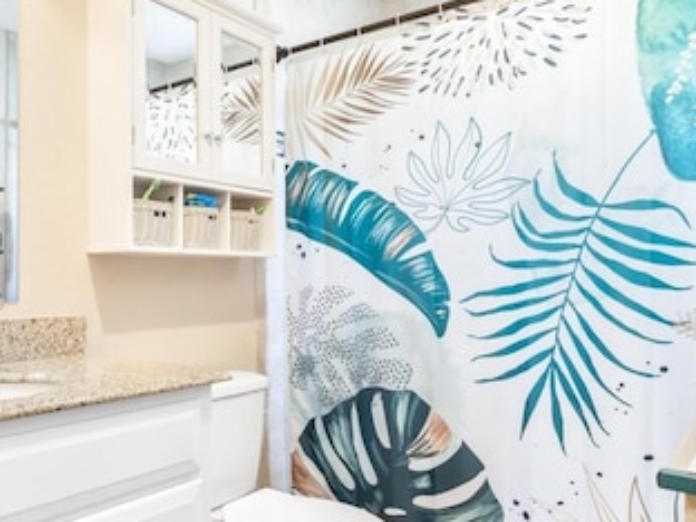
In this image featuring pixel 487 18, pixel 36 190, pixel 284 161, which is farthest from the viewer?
pixel 284 161

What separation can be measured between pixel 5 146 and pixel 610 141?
60.2 inches

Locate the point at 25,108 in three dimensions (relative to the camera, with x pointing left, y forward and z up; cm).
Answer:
(82, 153, 39)

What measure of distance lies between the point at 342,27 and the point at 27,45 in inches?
57.2

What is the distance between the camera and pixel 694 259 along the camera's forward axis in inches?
60.4

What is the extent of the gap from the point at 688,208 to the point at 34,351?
1.65 m

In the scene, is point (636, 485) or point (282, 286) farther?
point (282, 286)

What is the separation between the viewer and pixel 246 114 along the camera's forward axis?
2016mm

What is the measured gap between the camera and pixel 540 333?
1.73m

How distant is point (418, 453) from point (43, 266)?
4.02 ft

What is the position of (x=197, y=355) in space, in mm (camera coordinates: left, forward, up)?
(499, 2003, -311)

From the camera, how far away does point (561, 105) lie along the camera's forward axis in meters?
1.71

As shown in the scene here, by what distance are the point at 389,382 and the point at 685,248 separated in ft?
3.01

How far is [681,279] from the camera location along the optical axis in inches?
61.0

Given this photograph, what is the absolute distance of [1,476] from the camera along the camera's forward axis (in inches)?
36.9

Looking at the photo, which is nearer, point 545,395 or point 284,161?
point 545,395

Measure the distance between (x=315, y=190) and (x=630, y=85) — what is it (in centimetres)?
101

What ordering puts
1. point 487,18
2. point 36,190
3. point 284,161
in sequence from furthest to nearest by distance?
point 284,161 > point 487,18 > point 36,190

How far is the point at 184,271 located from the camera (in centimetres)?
196

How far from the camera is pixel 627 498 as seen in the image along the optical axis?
1.61 metres

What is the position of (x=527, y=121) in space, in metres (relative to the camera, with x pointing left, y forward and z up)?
(-0.49, 1.75, 0.39)

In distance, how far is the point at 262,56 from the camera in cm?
205
